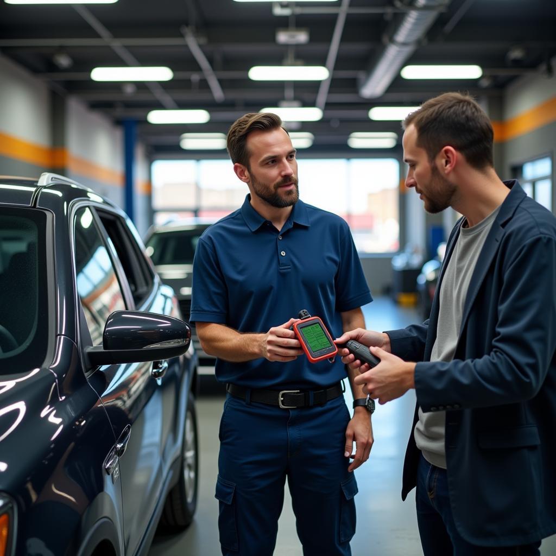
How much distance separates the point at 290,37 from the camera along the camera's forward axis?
7934 mm

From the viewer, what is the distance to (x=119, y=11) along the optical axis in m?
8.38

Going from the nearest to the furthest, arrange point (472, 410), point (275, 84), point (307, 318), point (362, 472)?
point (472, 410), point (307, 318), point (362, 472), point (275, 84)

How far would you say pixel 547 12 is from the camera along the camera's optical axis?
27.9 ft

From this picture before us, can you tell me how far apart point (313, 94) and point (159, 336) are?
11.5m

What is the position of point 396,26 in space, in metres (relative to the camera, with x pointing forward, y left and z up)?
(7.71, -1.41, 2.97)

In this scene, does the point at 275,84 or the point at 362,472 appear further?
the point at 275,84

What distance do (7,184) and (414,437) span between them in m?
1.42

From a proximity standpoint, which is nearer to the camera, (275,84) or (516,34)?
(516,34)

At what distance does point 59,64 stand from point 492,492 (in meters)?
9.46

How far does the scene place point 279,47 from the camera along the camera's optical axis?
975 cm

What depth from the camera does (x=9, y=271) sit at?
1.80m

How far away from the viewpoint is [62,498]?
124cm

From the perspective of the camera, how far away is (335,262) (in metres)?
1.99

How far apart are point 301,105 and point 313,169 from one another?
18.2 ft

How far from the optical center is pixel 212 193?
61.5 ft

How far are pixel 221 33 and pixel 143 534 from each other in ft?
26.7

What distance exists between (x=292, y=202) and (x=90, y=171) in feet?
38.7

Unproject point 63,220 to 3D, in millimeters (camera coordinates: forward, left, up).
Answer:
(1867, 614, 164)

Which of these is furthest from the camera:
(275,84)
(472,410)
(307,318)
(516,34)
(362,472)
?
(275,84)

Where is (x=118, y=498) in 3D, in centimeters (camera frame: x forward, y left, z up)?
(163, 40, -55)

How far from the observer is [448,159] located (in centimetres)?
142

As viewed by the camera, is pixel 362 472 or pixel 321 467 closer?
pixel 321 467
